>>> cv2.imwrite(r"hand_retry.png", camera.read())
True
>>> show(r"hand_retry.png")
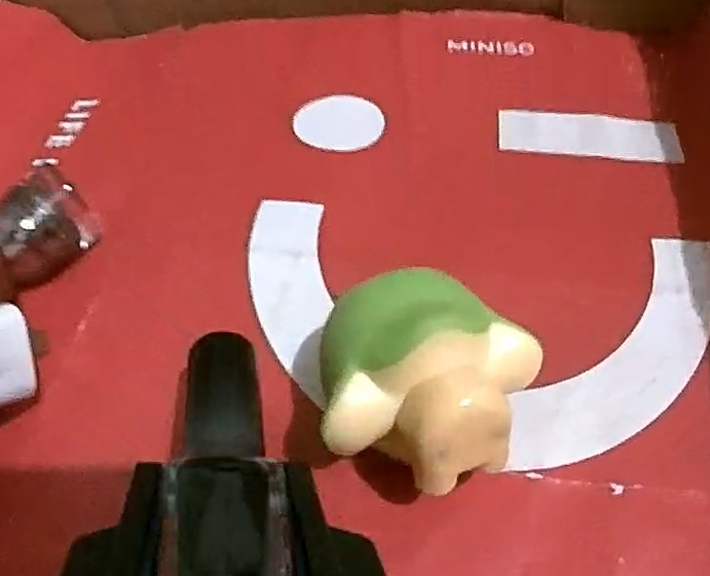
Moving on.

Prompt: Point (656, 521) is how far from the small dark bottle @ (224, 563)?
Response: 9.5cm.

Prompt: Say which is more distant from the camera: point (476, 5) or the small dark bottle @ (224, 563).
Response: Point (476, 5).

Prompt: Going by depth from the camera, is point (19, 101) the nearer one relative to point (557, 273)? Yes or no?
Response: No.

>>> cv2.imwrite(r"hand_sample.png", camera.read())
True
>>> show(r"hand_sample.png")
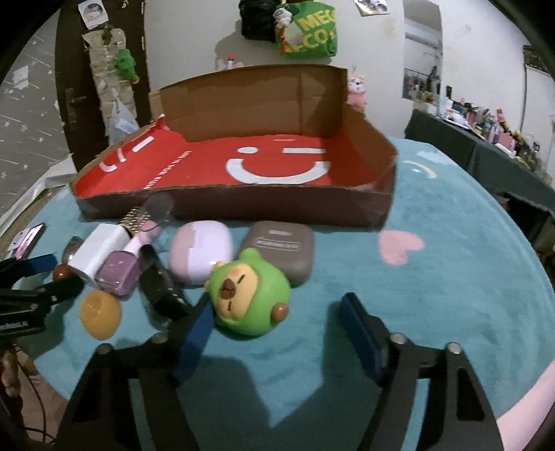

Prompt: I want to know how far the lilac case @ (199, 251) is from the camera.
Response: 13.0cm.

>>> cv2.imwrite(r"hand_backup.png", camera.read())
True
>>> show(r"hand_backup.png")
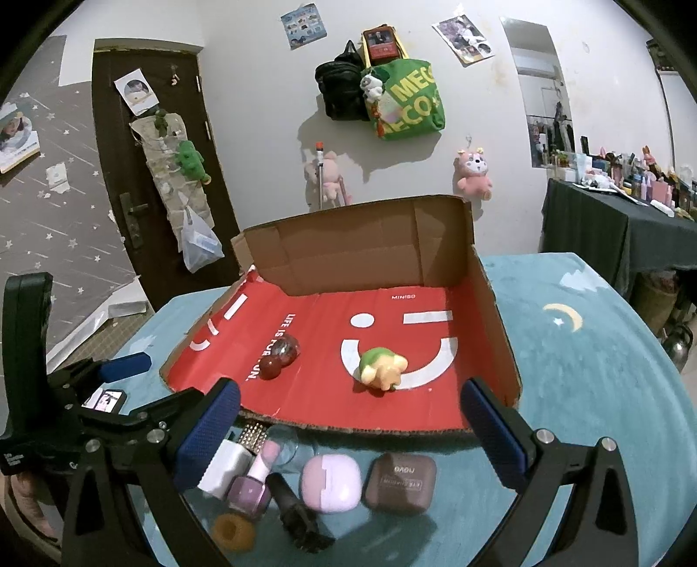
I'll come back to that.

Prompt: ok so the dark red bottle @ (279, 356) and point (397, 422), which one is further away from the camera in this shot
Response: The dark red bottle @ (279, 356).

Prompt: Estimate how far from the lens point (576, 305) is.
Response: 27.9cm.

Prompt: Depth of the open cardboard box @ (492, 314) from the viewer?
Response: 21.7cm.

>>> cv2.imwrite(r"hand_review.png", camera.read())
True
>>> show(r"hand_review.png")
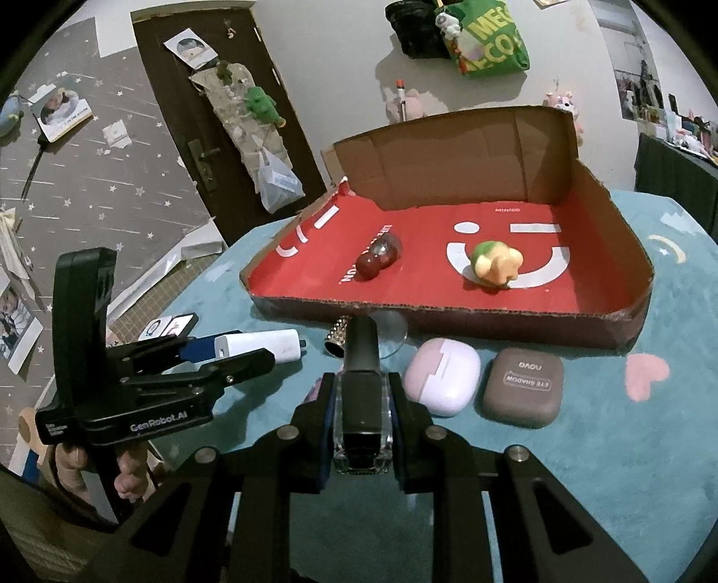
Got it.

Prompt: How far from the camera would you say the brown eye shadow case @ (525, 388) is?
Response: 13.3cm.

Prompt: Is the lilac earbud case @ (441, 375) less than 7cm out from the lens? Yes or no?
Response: No.

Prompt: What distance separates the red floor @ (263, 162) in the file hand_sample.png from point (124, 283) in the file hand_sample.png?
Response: 22.2cm.

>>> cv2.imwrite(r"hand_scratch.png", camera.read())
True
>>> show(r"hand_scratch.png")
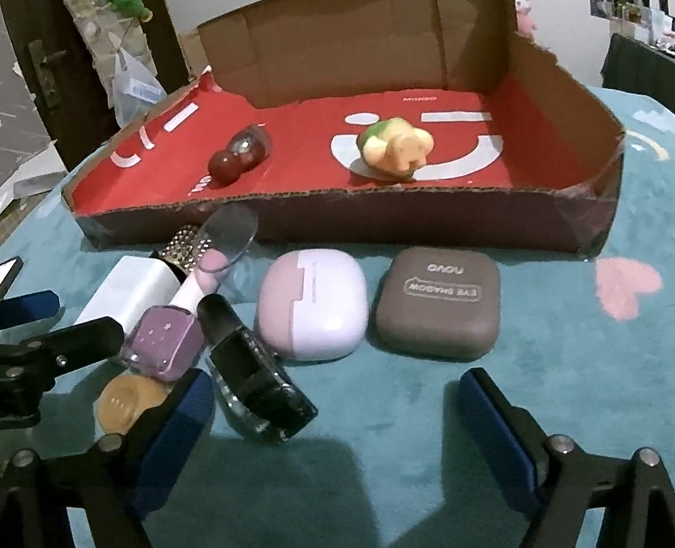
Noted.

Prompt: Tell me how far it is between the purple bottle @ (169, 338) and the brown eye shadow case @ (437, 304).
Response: 11.4cm.

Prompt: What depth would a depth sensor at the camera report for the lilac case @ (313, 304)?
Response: 13.2cm.

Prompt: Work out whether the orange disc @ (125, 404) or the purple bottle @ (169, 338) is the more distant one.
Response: The purple bottle.

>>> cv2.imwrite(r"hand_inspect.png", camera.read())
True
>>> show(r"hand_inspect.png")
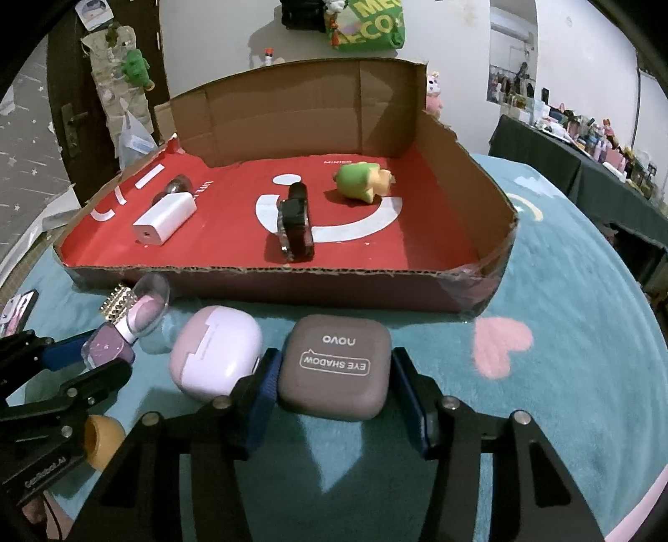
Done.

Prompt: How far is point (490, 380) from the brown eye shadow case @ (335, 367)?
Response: 8.2cm.

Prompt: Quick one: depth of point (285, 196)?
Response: 23.9cm.

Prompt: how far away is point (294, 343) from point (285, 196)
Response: 17.4cm.

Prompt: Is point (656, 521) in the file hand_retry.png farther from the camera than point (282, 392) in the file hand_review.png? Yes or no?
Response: No.

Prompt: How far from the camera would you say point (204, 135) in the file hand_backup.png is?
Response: 120.1cm.

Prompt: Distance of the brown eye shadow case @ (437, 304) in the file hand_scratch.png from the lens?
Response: 12.7cm.

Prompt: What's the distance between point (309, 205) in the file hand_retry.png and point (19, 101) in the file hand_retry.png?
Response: 16.7cm.

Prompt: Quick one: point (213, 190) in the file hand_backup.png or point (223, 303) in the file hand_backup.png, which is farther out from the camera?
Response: Point (213, 190) in the file hand_backup.png.

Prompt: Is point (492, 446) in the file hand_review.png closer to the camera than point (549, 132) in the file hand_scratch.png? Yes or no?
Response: Yes.

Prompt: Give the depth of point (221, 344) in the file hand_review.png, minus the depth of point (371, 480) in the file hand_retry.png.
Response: 5.3cm.

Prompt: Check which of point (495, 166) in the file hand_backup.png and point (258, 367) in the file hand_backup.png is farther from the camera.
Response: Point (495, 166) in the file hand_backup.png.

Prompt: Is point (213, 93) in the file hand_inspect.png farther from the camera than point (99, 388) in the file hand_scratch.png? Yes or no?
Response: Yes.

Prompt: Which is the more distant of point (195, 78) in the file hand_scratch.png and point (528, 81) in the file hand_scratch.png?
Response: Point (195, 78) in the file hand_scratch.png.

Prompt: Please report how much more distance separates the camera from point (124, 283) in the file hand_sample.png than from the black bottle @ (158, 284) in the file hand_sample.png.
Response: 2.2cm.

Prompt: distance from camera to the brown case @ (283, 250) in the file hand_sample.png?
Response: 13.5cm.

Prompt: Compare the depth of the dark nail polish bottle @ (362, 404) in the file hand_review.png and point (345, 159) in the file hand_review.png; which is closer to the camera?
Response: The dark nail polish bottle @ (362, 404) in the file hand_review.png.

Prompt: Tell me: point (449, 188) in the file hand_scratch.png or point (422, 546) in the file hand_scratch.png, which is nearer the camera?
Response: Point (422, 546) in the file hand_scratch.png.

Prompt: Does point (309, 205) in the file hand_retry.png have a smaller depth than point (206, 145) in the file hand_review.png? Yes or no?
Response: Yes.

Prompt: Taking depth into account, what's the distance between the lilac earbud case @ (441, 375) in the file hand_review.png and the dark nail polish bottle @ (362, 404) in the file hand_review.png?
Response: 7.8cm.

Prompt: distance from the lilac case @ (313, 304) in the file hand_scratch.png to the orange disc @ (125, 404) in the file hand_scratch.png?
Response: 9.1cm.

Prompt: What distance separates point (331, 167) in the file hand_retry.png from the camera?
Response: 20.2cm.

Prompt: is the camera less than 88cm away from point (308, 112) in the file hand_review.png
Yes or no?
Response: No.

